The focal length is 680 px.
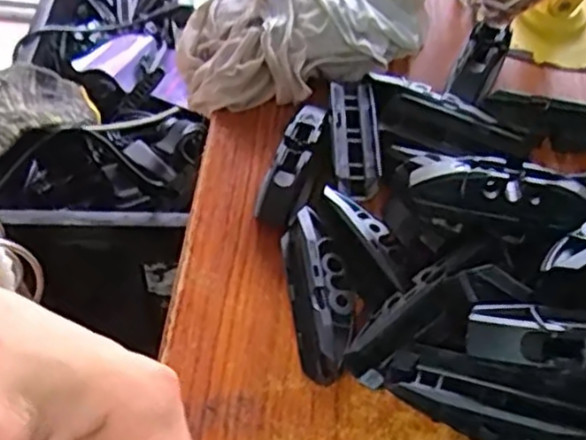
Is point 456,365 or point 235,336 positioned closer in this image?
point 456,365

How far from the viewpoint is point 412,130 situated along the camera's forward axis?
322mm

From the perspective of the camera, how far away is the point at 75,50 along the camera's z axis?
34.37 inches

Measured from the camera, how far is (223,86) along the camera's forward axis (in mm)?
348

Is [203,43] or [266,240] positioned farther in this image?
[203,43]

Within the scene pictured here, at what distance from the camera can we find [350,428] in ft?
0.84

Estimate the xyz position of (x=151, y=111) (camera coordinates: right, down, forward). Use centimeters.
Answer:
(-16.4, -12.6, 80.2)

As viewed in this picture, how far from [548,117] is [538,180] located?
0.326ft

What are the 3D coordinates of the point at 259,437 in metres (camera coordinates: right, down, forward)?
(-0.012, 0.079, 0.250)

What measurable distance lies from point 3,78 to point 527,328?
0.72 metres

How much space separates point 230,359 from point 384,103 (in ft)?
0.48

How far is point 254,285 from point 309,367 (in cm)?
4.6

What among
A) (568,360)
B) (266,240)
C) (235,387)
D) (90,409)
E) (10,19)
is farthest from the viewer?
(10,19)

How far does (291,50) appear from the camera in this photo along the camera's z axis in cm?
34.6

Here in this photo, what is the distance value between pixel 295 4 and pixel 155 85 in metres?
0.49

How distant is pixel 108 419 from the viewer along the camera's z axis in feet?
0.61

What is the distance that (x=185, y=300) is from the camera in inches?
11.17

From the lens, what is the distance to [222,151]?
337mm

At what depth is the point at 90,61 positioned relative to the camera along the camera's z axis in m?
0.85

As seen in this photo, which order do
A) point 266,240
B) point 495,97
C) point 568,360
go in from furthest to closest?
1. point 495,97
2. point 266,240
3. point 568,360

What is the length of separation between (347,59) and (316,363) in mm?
166

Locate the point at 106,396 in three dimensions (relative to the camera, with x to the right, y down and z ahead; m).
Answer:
(-0.050, 0.047, 0.186)

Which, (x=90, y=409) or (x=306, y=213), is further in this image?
(x=306, y=213)
